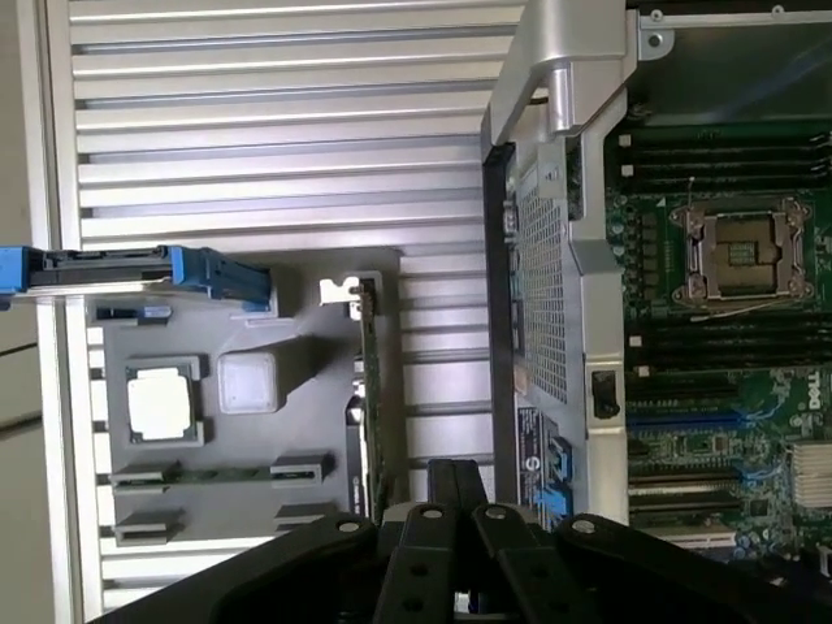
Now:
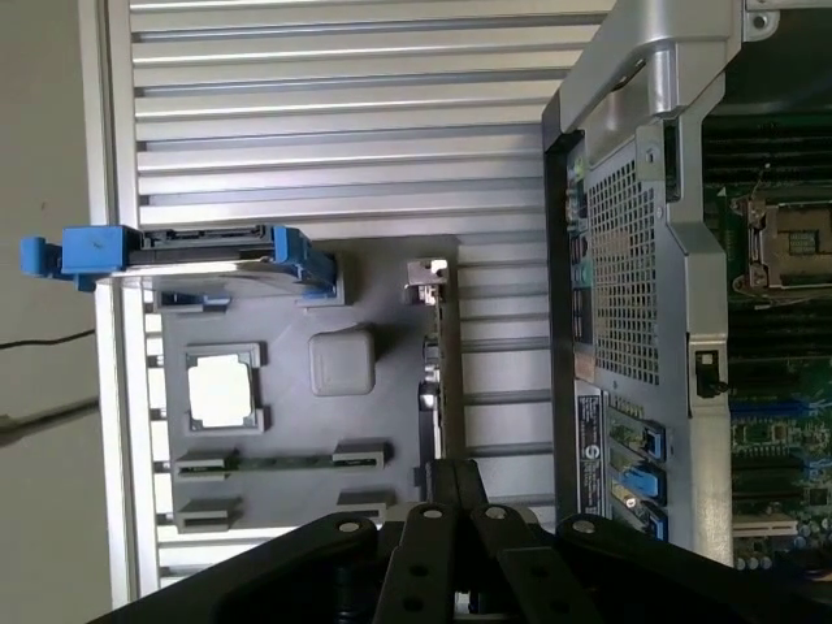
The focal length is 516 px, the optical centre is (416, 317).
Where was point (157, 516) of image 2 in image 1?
[101, 529]
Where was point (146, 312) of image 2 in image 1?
[87, 325]
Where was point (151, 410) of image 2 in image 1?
[94, 422]
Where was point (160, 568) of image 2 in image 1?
[104, 581]
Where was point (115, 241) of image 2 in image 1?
[14, 262]
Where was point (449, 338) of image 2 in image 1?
[388, 350]
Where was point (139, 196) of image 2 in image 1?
[81, 209]
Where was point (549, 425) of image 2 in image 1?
[490, 437]
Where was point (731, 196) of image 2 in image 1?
[670, 207]
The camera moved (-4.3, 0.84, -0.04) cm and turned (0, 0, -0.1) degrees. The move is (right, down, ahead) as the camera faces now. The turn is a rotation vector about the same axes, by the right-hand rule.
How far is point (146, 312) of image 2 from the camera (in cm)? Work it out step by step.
In image 1: (87, 325)
Lens distortion: small
Corrected for the turn = (87, 325) rotated by (0, 0, 0.1) degrees = (87, 324)
Shift in x = 87 - 146 = -59 px
Pixels from centre = 87 - 416 = -329 px
Depth = (focal length × move right - pixels from centre × move ahead) / shift = (516 × (-4.3) - (-329) × (-0.04)) / (-59) = (-2218.8 - 13.16) / (-59) = -2231.96 / (-59) = 37.8 cm
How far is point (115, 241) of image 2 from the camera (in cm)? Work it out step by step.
In image 1: (14, 262)
Lens distortion: small
Corrected for the turn = (14, 262) rotated by (0, 0, 0.1) degrees = (14, 261)
Shift in x = 14 - 115 = -101 px
Pixels from centre = 14 - 416 = -402 px
Depth = (focal length × move right - pixels from centre × move ahead) / shift = (516 × (-4.3) - (-402) × (-0.04)) / (-101) = (-2218.8 - 16.08) / (-101) = -2234.88 / (-101) = 22.1 cm
